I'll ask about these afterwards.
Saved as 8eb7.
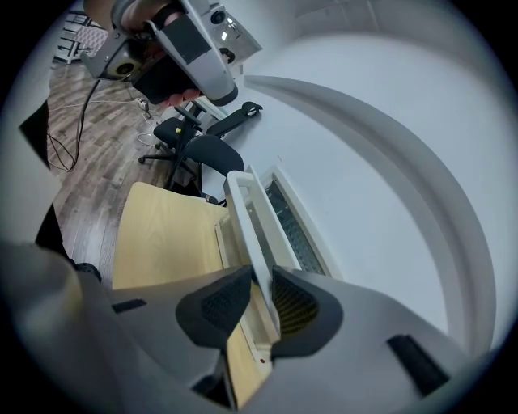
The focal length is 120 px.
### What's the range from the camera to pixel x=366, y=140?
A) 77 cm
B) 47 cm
B)

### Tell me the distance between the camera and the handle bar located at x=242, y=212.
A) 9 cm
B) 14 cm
B)

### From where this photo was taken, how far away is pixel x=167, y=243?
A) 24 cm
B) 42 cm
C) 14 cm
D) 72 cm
A)

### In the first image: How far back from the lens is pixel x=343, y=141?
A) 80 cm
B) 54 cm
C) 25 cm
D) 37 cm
B)

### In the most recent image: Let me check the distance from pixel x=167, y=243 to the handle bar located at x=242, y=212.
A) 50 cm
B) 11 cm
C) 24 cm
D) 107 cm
C)

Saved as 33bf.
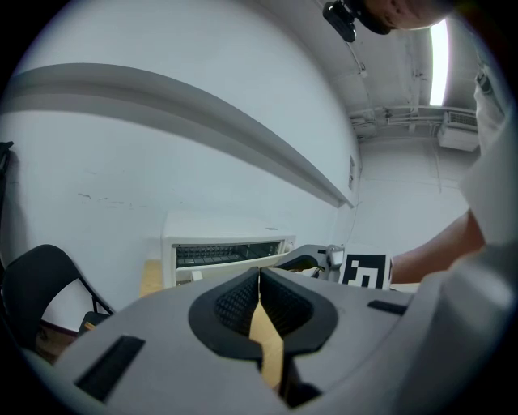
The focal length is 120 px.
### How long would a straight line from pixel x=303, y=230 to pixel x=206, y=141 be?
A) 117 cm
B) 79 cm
A)

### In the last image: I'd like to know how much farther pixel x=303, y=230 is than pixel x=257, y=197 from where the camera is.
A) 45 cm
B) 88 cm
A)

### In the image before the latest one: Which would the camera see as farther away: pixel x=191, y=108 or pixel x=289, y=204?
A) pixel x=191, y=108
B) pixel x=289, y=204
A)

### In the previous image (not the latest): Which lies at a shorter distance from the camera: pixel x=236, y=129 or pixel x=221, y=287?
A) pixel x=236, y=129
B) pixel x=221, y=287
B)

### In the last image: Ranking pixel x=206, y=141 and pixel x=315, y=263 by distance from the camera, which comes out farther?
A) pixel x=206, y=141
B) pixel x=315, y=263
A)

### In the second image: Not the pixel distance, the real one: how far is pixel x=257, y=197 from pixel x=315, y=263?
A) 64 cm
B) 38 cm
A)

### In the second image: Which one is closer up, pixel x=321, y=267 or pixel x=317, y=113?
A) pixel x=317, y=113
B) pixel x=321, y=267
B)

